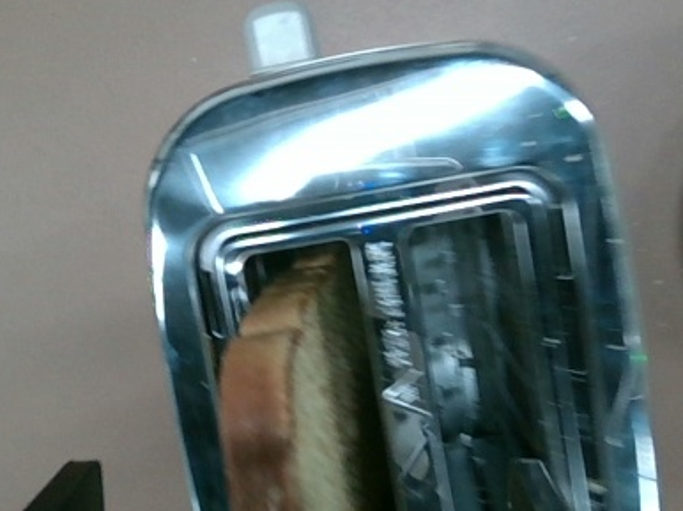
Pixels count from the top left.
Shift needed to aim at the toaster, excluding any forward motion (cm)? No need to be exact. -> Right 4 centimeters; up 7 centimeters.
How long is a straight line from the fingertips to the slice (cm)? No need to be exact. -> 2 centimeters.
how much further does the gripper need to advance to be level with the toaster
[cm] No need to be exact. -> 5 centimeters.
